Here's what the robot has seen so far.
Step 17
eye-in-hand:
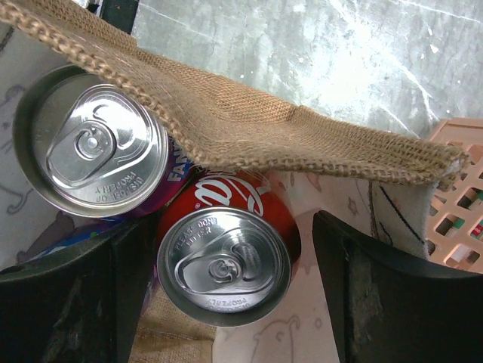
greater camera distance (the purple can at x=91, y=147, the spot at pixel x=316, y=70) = spot at pixel x=316, y=70
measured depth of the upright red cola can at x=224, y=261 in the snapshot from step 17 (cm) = 11.0
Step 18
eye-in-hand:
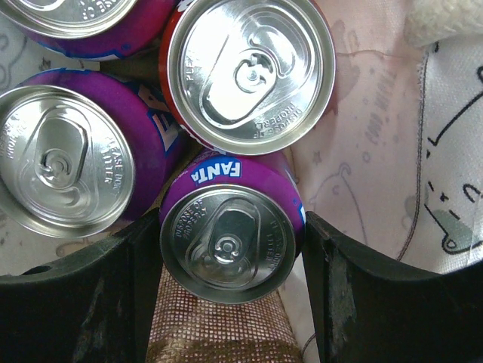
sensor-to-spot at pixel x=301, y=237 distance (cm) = 11.5
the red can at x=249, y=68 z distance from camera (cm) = 9.4
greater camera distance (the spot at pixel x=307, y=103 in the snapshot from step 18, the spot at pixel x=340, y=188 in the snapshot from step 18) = spot at pixel x=340, y=188 in the snapshot from step 18
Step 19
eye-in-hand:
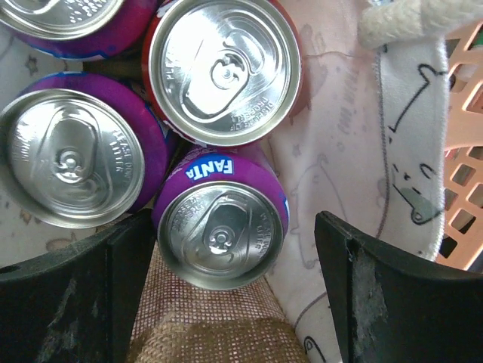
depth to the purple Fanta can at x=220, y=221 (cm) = 12.1
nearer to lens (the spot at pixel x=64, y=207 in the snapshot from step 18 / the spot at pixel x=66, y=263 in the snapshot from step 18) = spot at pixel x=66, y=263 in the snapshot from step 18
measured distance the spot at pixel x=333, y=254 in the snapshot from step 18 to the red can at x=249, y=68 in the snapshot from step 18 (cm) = 6.5
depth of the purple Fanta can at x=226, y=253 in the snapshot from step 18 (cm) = 10.8
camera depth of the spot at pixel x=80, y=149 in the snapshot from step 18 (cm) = 9.9
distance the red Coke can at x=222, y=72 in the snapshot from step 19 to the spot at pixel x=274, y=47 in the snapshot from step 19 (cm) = 2.0
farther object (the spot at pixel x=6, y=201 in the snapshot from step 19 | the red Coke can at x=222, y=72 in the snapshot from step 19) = spot at pixel x=6, y=201 in the snapshot from step 19
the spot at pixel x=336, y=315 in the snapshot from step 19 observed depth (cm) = 11.9
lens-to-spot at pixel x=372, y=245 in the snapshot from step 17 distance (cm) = 9.7
